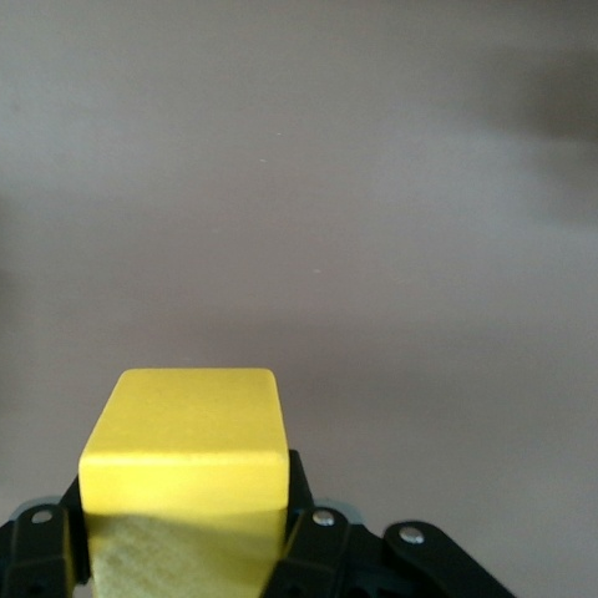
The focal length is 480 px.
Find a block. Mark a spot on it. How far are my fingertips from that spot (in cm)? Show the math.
Where the fingertips would meet: at (199, 476), depth ~ 16.4 cm
Block: at (185, 461), depth ~ 11.0 cm
Ahead = object depth - fingertip depth = 11.0 - 16.4 = -5.4 cm
Right of the fingertips ~ 0.0 cm
Down from the fingertips ~ -2.3 cm
Total distance = sqrt(ahead**2 + right**2 + down**2) = sqrt((-5.4)**2 + 0.0**2 + (-2.3)**2) = 5.9 cm
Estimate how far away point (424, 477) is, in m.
0.653
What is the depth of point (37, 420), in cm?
58.6
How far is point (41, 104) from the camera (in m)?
0.515
